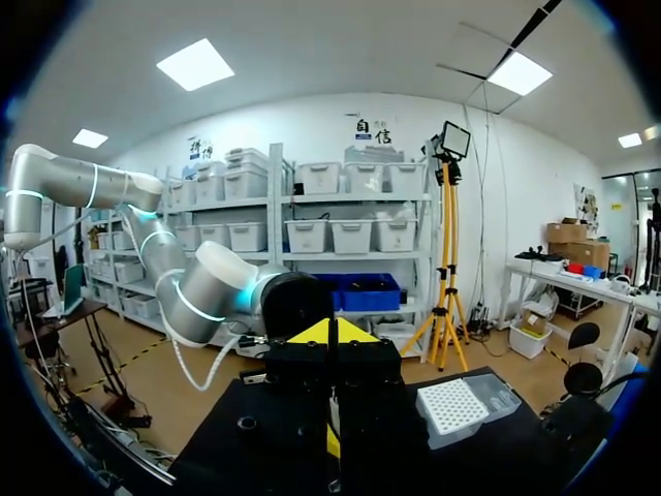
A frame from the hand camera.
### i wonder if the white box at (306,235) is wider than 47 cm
No

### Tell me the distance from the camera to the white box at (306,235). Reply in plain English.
That's 150 cm.

